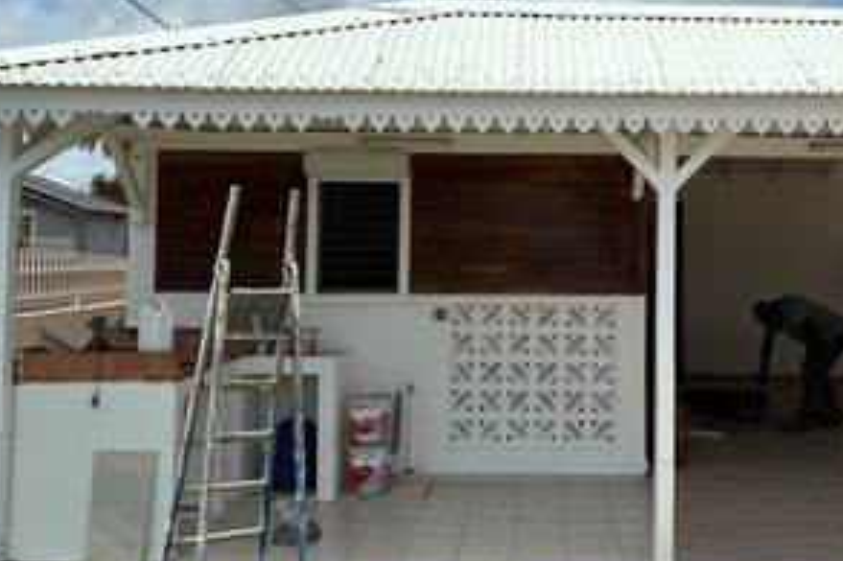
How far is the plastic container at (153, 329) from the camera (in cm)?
567.6
